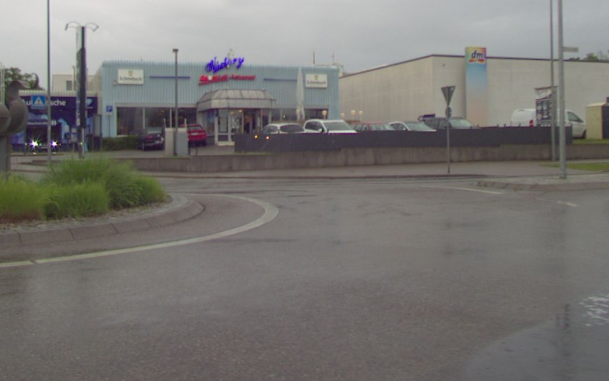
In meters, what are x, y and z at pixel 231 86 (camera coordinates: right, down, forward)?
(-5.49, -7.55, 48.86)

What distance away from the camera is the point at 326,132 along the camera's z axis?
3000 centimetres

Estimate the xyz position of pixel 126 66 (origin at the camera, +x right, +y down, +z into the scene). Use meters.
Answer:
(-12.78, -8.56, 45.82)

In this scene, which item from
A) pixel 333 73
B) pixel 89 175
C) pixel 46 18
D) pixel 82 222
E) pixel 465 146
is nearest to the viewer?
pixel 82 222

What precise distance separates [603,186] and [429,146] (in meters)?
15.0

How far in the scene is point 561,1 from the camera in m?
19.5

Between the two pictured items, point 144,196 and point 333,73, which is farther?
point 333,73

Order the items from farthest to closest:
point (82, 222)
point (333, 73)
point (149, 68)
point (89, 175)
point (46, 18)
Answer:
point (333, 73) > point (149, 68) > point (46, 18) > point (89, 175) > point (82, 222)

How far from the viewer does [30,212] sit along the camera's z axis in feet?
33.8

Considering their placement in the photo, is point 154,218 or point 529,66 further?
point 529,66

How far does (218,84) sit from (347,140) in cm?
2055

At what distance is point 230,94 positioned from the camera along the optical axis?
43.8m

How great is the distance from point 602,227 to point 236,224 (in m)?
5.54

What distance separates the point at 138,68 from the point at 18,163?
3572 centimetres

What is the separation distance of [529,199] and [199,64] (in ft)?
121

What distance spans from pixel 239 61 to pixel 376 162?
21.8 metres

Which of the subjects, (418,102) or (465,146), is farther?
(418,102)

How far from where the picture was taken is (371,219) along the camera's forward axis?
11.4 meters

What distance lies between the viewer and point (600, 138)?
34.7 m

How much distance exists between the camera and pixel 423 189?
17.0m

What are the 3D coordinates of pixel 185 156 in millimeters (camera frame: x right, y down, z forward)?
(-5100, -1371, 27764)

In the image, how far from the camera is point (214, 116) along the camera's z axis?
44.2m

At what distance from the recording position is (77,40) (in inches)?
1192
